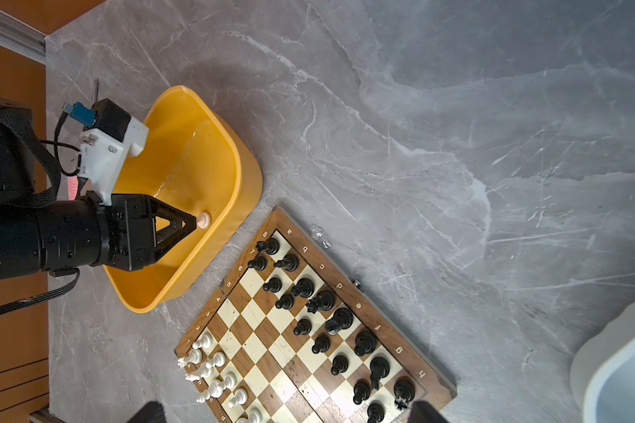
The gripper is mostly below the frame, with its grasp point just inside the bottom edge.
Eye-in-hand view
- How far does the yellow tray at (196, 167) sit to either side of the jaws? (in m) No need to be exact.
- 0.12 metres to the left to line up with the yellow tray.
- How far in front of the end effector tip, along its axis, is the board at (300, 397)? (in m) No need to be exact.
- Around 0.16 metres to go.
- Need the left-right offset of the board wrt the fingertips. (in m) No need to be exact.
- Something like 0.02 metres to the right.
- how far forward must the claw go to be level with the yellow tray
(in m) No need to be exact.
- 0.34 metres forward.
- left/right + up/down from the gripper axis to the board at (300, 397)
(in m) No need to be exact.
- To line the gripper up with the board at (300, 397) in its own frame, it should move 0.02 metres to the right and 0.19 metres down.
